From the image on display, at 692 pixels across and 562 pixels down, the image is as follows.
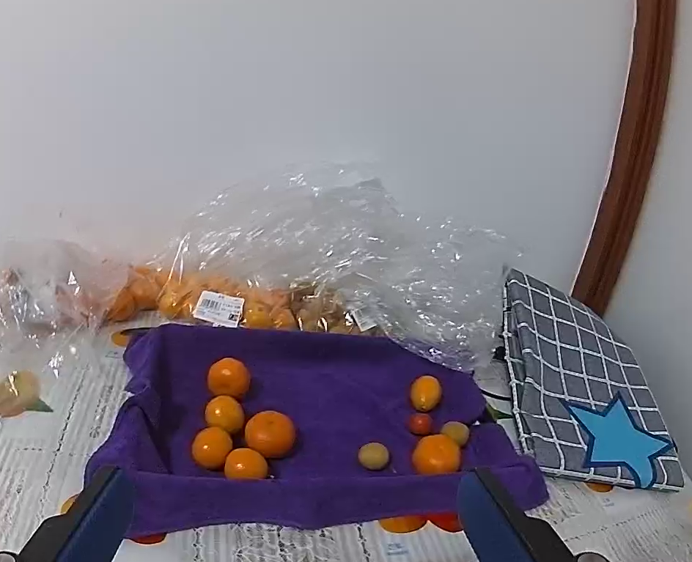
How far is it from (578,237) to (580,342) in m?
0.270

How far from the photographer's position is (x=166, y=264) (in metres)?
0.541

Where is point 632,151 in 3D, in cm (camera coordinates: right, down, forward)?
(50.8, -24.6, 66.0)

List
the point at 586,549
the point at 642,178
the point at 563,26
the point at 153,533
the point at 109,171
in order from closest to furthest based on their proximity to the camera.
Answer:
the point at 153,533
the point at 586,549
the point at 109,171
the point at 563,26
the point at 642,178

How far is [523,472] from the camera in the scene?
0.351 m

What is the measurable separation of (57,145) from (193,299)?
0.960 ft

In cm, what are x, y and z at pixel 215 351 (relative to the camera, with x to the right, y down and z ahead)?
(-13.6, 7.2, 45.2)

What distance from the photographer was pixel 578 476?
1.274 ft

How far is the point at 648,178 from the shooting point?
2.170 feet

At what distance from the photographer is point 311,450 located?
37.2 cm

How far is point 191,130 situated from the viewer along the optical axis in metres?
0.543

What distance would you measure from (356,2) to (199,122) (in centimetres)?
26.6

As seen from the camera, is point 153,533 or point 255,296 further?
point 255,296

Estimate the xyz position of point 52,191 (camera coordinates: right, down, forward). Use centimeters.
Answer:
(-39.7, -13.9, 52.0)

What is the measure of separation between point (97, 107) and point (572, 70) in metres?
0.714

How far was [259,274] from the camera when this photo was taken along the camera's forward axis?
1.856 ft

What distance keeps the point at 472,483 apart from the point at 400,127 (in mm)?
574

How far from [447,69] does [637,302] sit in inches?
19.77

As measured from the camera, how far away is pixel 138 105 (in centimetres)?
51.1

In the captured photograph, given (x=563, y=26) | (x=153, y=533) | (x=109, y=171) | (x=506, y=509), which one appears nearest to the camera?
(x=506, y=509)

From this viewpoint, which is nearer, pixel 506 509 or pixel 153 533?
pixel 506 509

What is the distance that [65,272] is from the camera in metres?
0.415

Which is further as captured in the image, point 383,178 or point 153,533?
point 383,178
